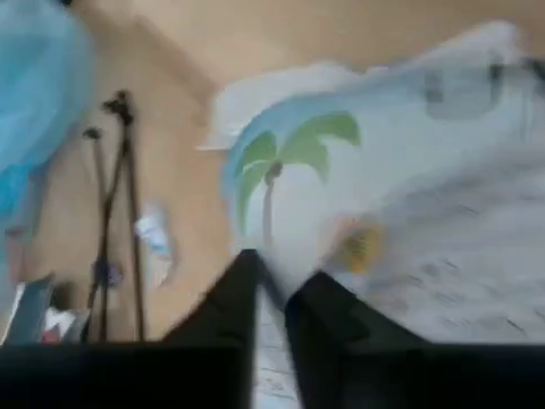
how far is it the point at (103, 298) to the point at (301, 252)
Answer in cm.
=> 15.5 centimeters
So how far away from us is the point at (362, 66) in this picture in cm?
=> 15.6 centimeters
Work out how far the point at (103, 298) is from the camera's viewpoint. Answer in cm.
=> 20.6 centimeters
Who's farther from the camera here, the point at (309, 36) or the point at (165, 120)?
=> the point at (165, 120)
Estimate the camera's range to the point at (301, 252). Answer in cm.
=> 10.1 centimeters
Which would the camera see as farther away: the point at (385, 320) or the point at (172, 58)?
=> the point at (172, 58)
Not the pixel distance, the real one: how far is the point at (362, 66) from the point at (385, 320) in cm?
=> 12.0 centimeters
